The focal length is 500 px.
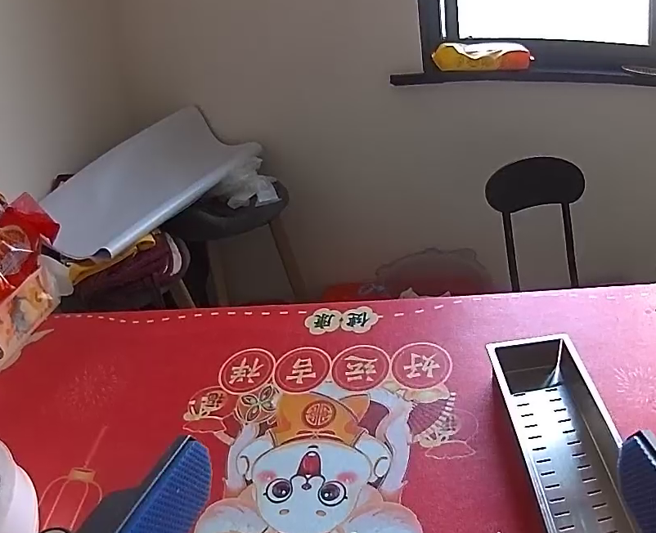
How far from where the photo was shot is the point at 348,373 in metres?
0.592

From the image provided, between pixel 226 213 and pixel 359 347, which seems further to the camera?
pixel 226 213

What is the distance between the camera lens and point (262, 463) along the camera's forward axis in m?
0.492

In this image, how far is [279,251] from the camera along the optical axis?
4.677 feet

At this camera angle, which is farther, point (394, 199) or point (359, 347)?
point (394, 199)

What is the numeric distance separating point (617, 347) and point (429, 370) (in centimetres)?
24.1

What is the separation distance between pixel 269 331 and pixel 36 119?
0.798m

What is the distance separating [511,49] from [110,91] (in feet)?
3.524

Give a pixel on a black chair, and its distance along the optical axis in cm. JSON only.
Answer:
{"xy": [534, 185], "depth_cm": 104.5}

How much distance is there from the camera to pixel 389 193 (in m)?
1.368

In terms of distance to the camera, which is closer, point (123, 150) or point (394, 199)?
point (123, 150)

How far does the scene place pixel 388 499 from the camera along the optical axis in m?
0.430

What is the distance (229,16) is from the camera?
47.28 inches

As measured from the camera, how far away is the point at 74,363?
693mm

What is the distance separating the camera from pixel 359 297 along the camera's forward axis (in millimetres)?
1364

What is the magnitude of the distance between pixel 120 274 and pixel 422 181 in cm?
81.7

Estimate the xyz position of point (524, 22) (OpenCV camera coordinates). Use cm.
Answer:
(52.3, -69.6, 121.6)

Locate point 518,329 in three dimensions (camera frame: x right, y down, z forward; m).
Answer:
(0.242, 0.081, 0.609)

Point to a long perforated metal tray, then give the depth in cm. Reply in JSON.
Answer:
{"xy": [562, 452], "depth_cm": 43.2}
